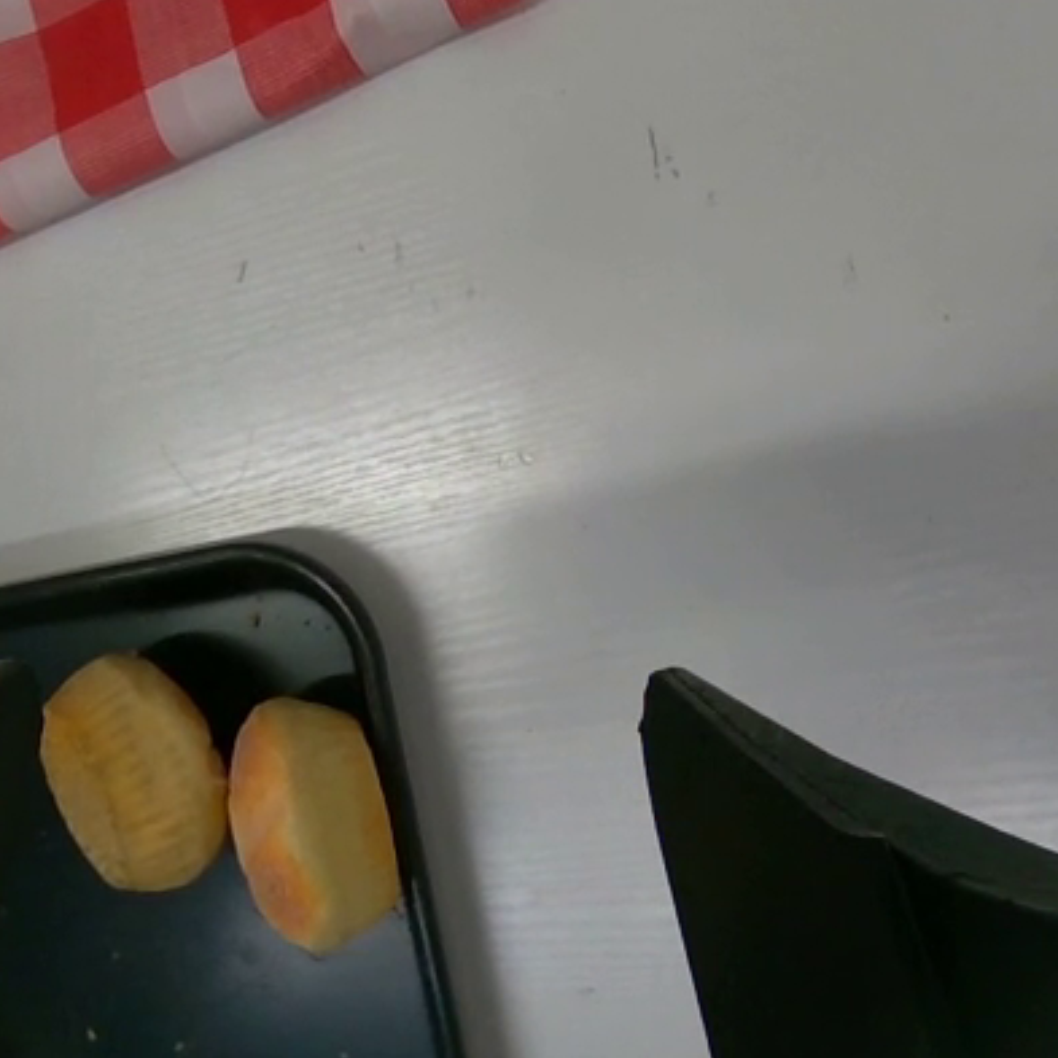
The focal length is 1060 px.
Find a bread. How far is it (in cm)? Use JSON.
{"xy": [313, 838], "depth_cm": 25.8}
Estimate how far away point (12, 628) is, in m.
0.337
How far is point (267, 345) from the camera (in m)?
0.300
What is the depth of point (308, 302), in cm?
29.4
